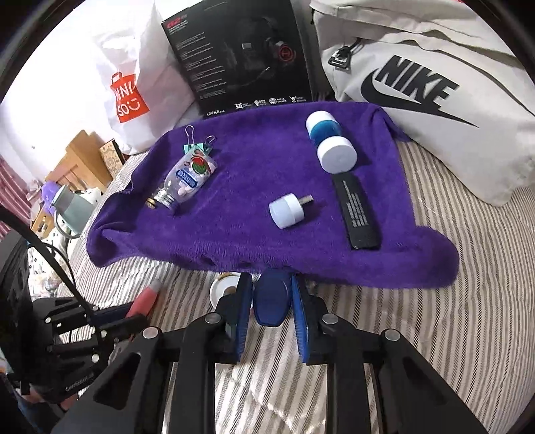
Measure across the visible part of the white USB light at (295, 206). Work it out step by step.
Real span ≈ 3.7 cm
Endpoints: (272, 218), (312, 198)
Span in pixels = √((312 − 272)² + (218 − 198)²) = 45 px
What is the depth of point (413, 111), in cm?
15.0
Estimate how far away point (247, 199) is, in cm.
20.1
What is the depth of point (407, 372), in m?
0.05
